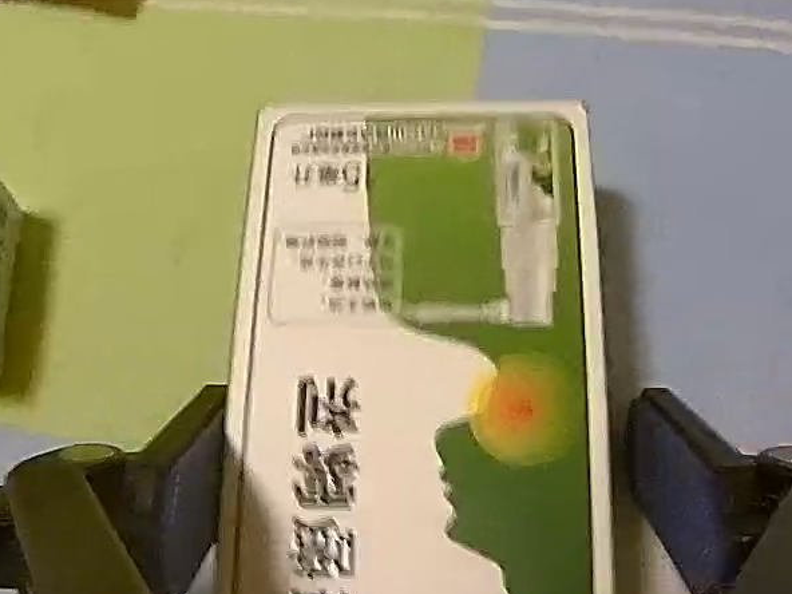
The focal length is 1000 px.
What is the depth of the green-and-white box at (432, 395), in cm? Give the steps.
Physical size ≈ 4.9 cm
Edge pixels: (230, 400), (604, 391)
Size in pixels = √((604 - 230)² + (400 - 391)²) = 374 px
Distance from the camera = focal length × physical size / size in pixels = 1000 × 4.9 / 374 = 13.1 cm
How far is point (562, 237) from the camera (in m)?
0.139
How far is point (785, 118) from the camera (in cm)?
19.9
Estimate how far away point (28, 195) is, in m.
0.197
